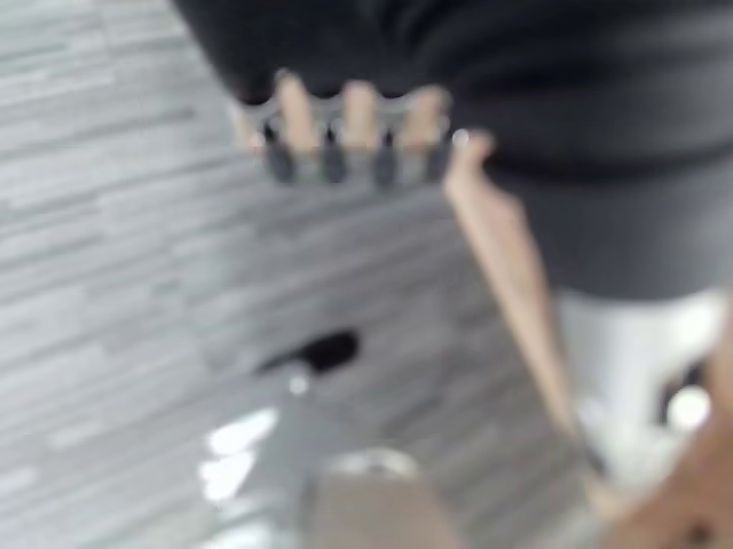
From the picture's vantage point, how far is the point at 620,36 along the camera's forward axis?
6.0 centimetres

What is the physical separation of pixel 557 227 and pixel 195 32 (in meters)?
0.106

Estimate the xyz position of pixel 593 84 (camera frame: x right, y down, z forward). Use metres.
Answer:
(0.042, -0.041, 0.069)

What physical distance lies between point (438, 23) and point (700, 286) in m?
0.104

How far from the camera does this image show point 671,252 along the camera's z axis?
3.79 inches

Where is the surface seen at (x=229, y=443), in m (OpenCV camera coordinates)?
(-0.194, 0.198, 0.482)

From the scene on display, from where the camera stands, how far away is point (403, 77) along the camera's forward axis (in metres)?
0.086

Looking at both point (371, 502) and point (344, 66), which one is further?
point (371, 502)

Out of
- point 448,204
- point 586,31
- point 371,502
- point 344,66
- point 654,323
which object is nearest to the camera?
point 586,31

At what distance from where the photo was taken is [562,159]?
8.7cm

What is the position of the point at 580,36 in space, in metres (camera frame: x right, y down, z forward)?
(0.036, -0.046, 0.063)

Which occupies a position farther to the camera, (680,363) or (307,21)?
(680,363)

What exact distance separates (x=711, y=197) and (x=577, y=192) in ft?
0.094

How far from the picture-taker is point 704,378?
16.6 centimetres

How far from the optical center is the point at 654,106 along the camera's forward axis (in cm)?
6.9

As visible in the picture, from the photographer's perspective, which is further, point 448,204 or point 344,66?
point 448,204

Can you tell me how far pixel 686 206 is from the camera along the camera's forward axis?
3.36 inches

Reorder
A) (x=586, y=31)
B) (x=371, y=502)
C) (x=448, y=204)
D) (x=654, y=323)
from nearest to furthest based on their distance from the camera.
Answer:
(x=586, y=31), (x=654, y=323), (x=371, y=502), (x=448, y=204)

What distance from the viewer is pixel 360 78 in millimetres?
90

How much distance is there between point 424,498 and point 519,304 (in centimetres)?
48.1

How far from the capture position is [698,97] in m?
0.067

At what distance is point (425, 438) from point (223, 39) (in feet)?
1.950

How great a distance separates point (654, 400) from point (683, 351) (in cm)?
3.1
